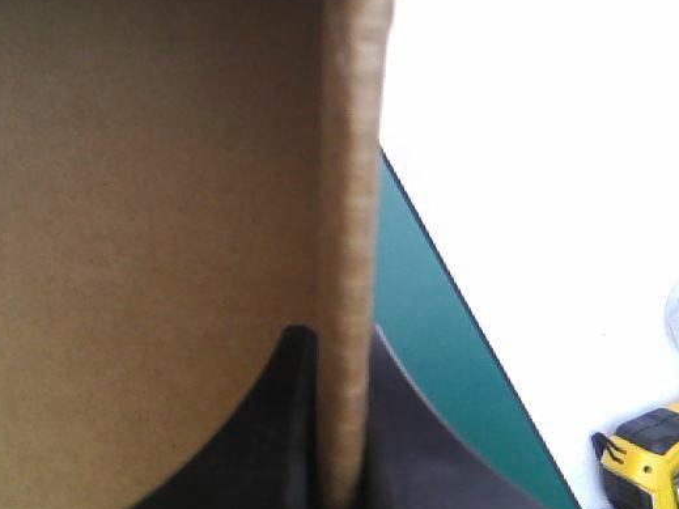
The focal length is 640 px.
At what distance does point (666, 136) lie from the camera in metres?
0.42

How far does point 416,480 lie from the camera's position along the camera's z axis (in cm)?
7.4

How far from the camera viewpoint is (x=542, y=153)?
395 mm

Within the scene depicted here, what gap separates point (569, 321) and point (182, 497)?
0.37m

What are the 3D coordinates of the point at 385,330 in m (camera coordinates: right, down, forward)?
(0.020, 0.034, 0.292)

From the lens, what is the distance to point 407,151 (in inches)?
15.05

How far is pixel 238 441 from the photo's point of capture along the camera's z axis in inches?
3.23

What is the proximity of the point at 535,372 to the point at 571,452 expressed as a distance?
5.6 centimetres

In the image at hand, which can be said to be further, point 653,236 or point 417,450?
point 653,236

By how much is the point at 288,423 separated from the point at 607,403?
1.252 ft

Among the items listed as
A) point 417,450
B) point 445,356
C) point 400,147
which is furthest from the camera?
point 400,147

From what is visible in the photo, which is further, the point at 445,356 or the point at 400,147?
the point at 400,147

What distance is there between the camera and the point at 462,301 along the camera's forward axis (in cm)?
29.9

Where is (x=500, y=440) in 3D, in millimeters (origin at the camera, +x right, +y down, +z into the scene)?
(73, 84, 307)

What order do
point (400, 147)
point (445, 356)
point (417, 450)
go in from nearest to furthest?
point (417, 450) < point (445, 356) < point (400, 147)

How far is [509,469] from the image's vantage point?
0.31 m

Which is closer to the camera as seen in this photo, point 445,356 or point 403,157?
point 445,356

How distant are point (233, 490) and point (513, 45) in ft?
1.21

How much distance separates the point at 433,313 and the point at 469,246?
103mm

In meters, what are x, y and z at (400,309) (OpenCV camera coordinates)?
(0.028, 0.024, 0.294)

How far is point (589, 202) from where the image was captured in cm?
40.6

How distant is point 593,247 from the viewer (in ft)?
1.34
